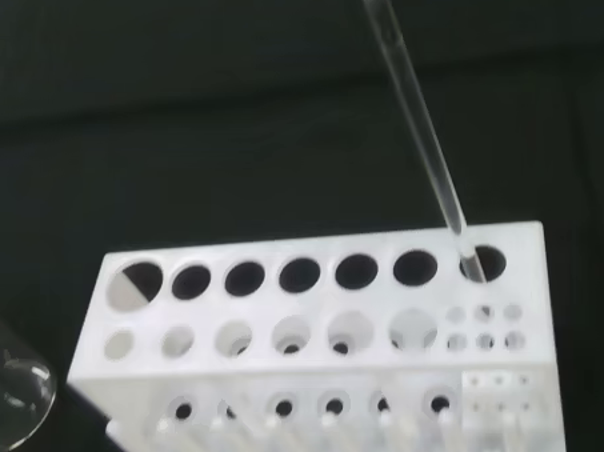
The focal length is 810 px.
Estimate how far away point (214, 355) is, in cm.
38.0
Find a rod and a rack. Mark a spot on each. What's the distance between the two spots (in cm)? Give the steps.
Rod: pixel (419, 130), depth ≈ 31.5 cm
Rack: pixel (314, 343), depth ≈ 37.1 cm
Offset across the image ≈ 10.5 cm
Depth offset = 37.1 - 31.5 = 5.6 cm
Total distance = √(offset across the image² + depth offset²) = √(10.5² + 5.6²) = 11.9 cm
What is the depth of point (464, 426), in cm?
40.4
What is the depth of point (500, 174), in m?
0.513
